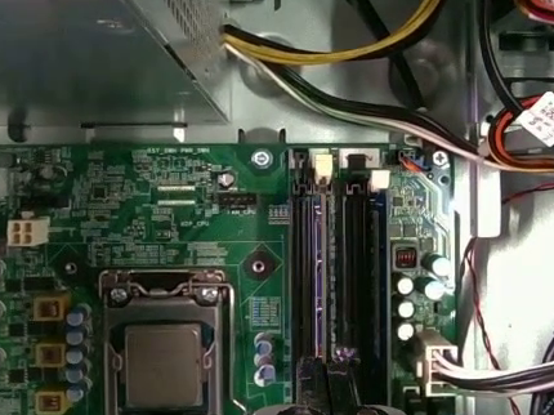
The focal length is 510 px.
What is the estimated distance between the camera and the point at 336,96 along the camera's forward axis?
0.704ft

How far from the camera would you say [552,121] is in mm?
136

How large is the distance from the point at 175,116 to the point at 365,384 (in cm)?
12.6

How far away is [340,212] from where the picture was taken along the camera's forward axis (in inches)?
7.93

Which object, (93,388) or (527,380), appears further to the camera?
(93,388)

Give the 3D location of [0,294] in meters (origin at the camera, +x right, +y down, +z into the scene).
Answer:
(-0.111, 0.035, 0.209)

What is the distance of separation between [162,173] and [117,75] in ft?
0.306

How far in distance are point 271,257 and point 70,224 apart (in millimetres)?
82

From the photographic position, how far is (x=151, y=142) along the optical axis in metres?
0.208

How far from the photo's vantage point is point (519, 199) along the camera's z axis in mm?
222

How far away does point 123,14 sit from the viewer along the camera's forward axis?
7.3 centimetres

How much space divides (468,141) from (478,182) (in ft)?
0.060

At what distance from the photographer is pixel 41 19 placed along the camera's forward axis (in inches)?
2.94

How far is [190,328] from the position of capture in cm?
20.4

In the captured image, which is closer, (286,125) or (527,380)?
(527,380)

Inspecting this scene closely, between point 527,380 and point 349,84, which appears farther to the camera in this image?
point 349,84

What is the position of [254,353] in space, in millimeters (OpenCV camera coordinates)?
(-9, 59, 211)

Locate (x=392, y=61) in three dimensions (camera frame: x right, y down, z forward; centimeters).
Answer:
(4.9, -6.3, 21.4)

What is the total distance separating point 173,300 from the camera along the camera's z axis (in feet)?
0.672

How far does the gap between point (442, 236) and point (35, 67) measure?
0.161m

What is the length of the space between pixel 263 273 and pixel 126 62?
0.123 meters
